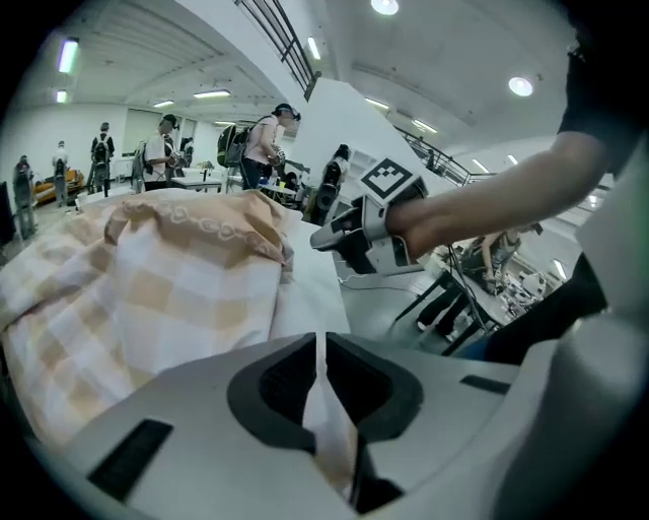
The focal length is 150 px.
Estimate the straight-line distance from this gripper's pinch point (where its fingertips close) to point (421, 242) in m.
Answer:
0.138

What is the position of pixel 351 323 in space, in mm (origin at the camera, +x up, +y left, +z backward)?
(-578, -241, -1269)

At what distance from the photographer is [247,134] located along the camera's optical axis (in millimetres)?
1056

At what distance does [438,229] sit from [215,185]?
2730 millimetres

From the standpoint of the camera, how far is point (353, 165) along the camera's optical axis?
3325mm

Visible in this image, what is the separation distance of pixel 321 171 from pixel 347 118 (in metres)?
1.515

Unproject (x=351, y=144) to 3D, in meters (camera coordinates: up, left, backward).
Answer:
(2.739, -0.665, -3.185)

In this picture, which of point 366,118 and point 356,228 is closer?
point 356,228

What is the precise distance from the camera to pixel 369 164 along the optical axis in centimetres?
325.1

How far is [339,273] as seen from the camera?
1.861 m

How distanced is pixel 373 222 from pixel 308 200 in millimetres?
3618

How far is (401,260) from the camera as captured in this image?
6.93 inches

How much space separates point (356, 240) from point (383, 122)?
14.657 feet

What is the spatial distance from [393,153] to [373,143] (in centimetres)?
55.2

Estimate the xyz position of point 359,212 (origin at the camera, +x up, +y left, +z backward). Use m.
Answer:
(0.062, -0.049, -0.203)

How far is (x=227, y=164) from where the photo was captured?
112.1 cm

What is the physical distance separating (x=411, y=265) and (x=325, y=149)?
4.141 metres

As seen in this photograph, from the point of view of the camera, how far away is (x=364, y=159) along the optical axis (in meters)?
3.241

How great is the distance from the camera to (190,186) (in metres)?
1.508

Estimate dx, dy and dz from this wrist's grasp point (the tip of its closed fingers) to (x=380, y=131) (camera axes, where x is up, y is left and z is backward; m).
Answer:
(3.126, -1.376, -2.861)

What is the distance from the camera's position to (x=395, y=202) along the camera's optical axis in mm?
168

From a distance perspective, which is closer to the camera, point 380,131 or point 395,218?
point 395,218
